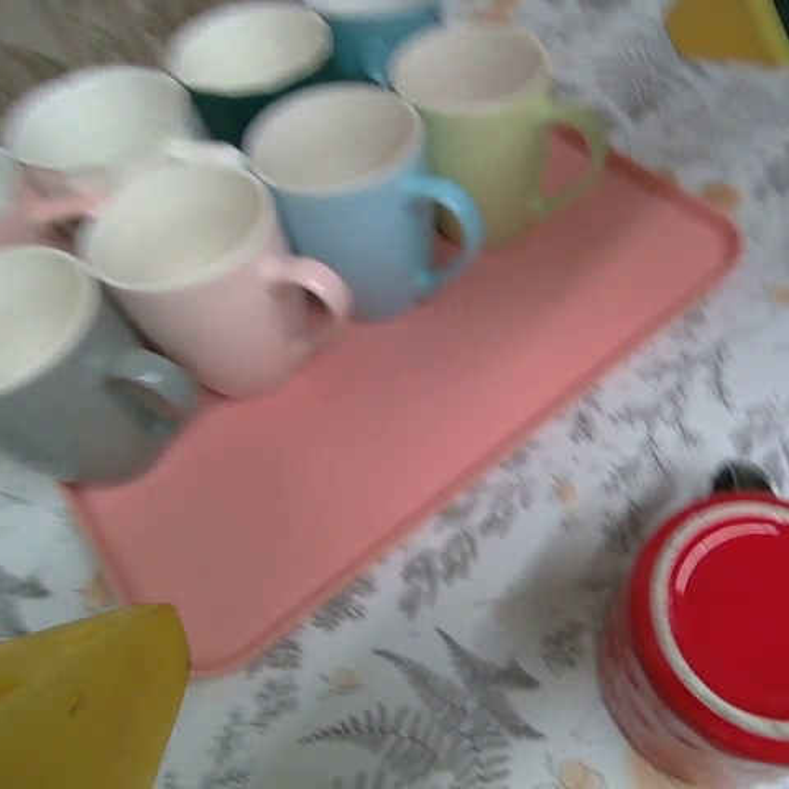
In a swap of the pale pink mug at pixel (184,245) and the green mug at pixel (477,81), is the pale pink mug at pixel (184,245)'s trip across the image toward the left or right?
right
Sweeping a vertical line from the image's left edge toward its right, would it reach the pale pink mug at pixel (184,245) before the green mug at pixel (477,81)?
yes
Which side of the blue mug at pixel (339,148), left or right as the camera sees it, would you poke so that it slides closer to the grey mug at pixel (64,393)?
right
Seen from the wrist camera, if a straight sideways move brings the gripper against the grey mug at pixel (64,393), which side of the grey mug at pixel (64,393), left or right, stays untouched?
left
